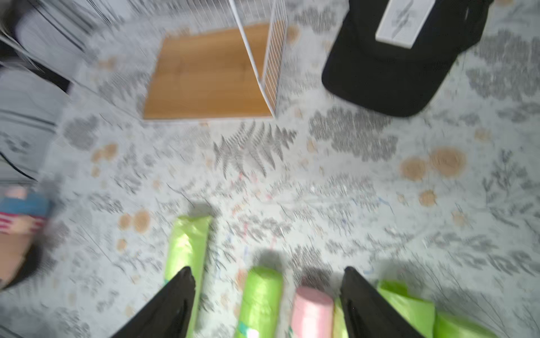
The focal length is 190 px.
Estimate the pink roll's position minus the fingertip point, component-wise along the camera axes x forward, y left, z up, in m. 0.121, -0.051, -0.110
